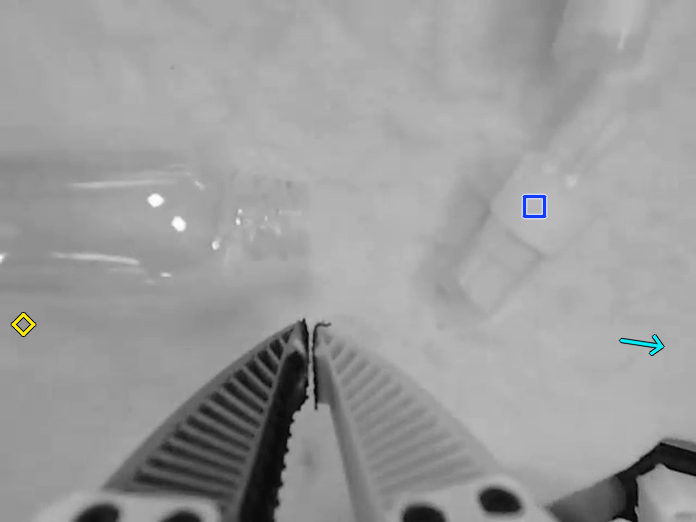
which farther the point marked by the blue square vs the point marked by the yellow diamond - the point marked by the yellow diamond
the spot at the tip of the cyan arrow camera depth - 0.15 meters
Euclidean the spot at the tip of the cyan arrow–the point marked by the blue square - 0.06 meters
